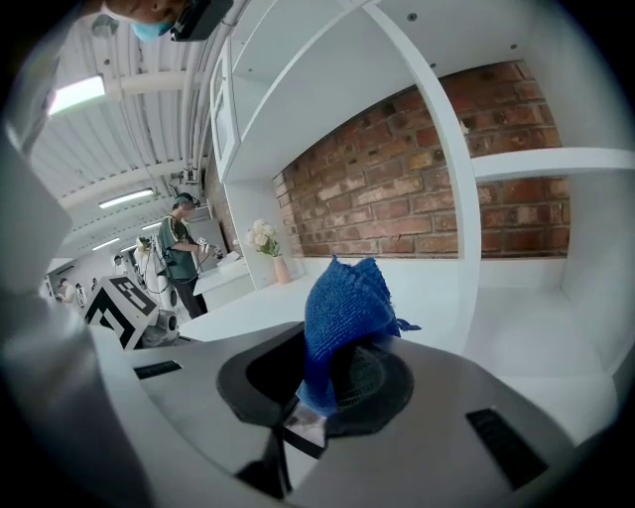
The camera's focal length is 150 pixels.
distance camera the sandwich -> I can't find the sandwich in this picture.
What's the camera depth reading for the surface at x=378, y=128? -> Somewhere near 36.2cm.
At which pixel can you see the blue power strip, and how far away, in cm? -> The camera can't see the blue power strip from here.
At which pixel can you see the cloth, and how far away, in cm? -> x=342, y=313, 7.4cm
